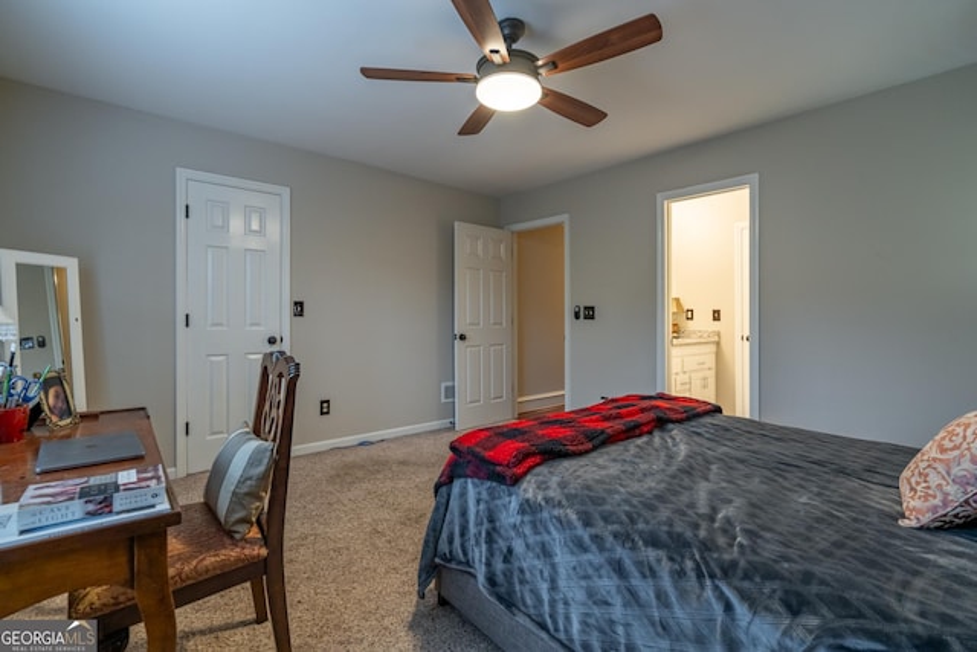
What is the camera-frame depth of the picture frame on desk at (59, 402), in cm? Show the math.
Opposite edges: (48, 371), (65, 427)
Physical span parallel to the image plane ≈ 19.3 cm
Apparent span = √((65 − 48)² + (427 − 371)²) = 59 px
Focal length ≈ 450 px
Distance = focal length × physical span ÷ apparent span = 450 × 19.3 ÷ 59 = 147.2 cm
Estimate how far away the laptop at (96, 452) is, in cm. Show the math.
Opposite edges: (36, 459), (142, 444)
Physical span parallel to the image plane ≈ 28.5 cm
Apparent span = √((142 − 36)² + (459 − 444)²) = 107 px
Distance = focal length × physical span ÷ apparent span = 450 × 28.5 ÷ 107 = 119.9 cm
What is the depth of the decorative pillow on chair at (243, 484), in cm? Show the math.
Opposite edges: (254, 435), (223, 529)
Physical span parallel to the image plane ≈ 30.5 cm
Apparent span = √((254 − 223)² + (529 − 435)²) = 99 px
Distance = focal length × physical span ÷ apparent span = 450 × 30.5 ÷ 99 = 138.6 cm
